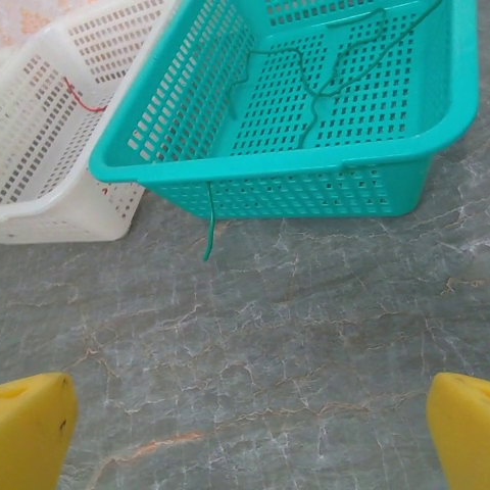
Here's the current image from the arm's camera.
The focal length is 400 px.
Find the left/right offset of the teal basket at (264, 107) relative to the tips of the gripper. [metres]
0.015 metres to the right
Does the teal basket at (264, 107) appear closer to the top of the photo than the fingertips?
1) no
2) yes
2
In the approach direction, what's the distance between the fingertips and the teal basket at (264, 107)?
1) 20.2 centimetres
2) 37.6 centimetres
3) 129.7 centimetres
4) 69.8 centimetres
2
